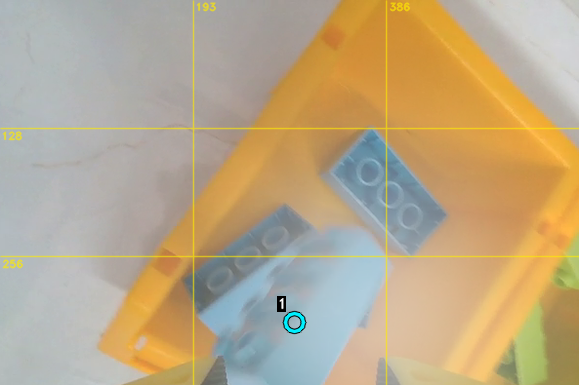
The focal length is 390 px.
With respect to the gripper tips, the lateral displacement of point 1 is 0.2 centimeters to the left.
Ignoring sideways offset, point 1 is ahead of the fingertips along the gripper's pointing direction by 2.5 centimeters.
